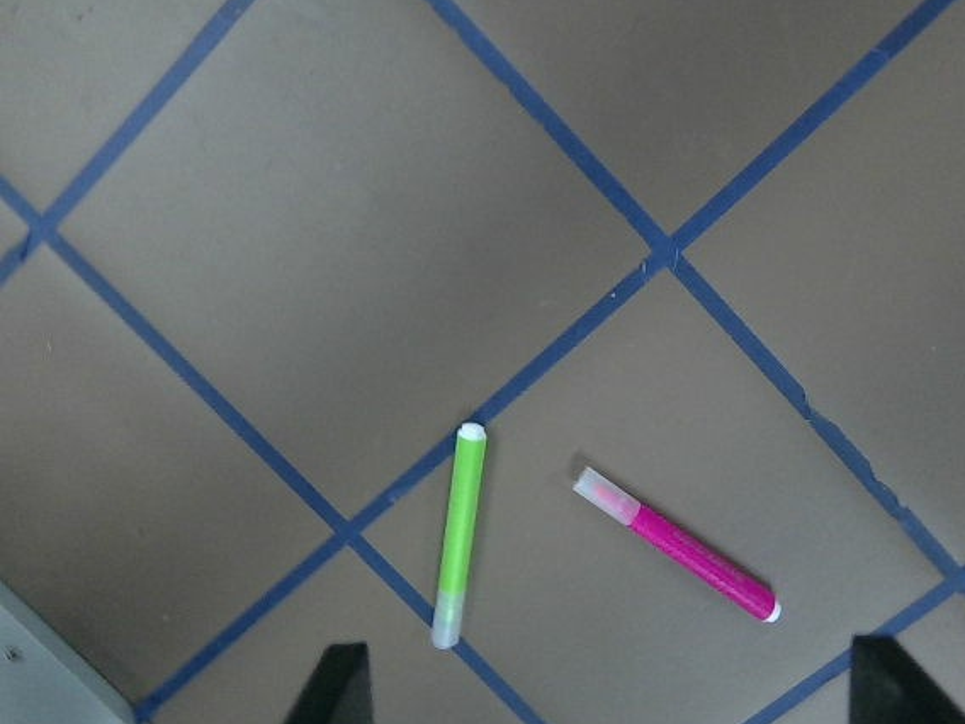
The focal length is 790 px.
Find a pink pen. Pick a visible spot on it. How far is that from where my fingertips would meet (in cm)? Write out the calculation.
Where the fingertips would meet: at (605, 658), depth ≈ 16.0 cm
Pink pen: at (707, 565), depth ≈ 42.0 cm
Ahead = object depth - fingertip depth = 42.0 - 16.0 = 26.0 cm
Right of the fingertips ≈ 7.3 cm
Down from the fingertips ≈ 4.4 cm
Distance = sqrt(ahead^2 + right^2 + down^2) = sqrt(26.0^2 + 7.3^2 + 4.4^2) = 27.4 cm
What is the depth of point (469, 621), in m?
0.45
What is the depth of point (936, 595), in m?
0.42
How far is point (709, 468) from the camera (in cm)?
41.7
